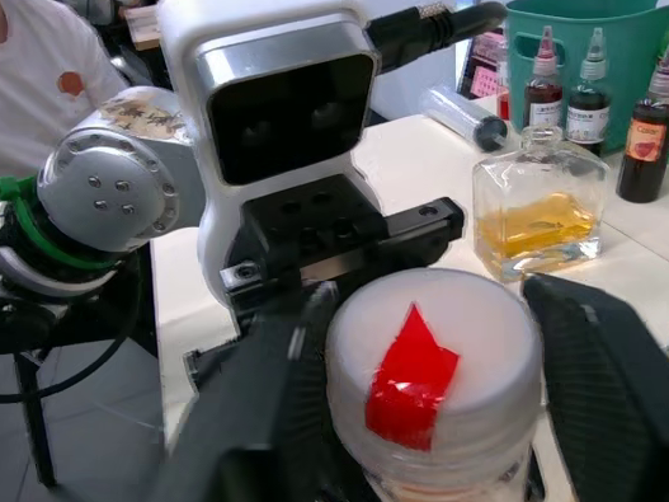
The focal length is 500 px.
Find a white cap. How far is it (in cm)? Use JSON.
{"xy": [474, 317], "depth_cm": 8.5}
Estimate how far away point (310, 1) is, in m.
0.106
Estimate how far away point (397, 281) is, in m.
0.102
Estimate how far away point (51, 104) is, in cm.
92.7
